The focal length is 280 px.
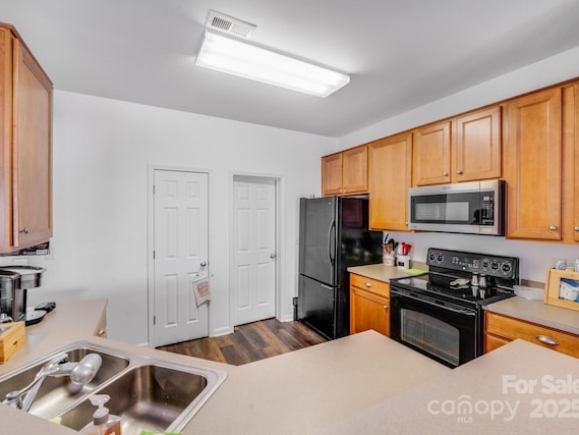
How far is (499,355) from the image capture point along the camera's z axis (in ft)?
3.36

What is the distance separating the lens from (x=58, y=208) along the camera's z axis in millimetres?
2494

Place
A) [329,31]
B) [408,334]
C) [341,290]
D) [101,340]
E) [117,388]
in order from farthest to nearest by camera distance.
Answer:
[341,290], [408,334], [329,31], [101,340], [117,388]

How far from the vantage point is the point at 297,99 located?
2.73 m

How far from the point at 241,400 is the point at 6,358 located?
3.76 ft

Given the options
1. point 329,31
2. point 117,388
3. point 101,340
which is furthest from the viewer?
point 329,31

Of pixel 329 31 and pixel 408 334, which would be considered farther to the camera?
pixel 408 334

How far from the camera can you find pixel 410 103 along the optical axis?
2.90 metres

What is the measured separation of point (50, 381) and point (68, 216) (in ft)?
5.91

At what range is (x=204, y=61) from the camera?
1902mm

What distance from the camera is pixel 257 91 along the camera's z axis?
255 cm

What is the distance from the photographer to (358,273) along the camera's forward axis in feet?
9.57

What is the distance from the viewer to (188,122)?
308 centimetres

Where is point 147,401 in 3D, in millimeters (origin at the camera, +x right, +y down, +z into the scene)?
(-576, 743, 1128)

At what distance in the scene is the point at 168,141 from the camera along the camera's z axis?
117 inches

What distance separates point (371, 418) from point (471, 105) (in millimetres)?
2770

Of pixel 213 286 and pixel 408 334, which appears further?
pixel 213 286

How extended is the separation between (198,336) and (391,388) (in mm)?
2732

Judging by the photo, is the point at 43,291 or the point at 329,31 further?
the point at 43,291

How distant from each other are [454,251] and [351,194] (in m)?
1.24

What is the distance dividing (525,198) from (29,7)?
3.20m

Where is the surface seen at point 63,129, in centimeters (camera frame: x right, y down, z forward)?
(-205, -80, 251)

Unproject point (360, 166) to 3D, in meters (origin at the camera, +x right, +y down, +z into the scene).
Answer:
(0.81, -0.58, 3.26)
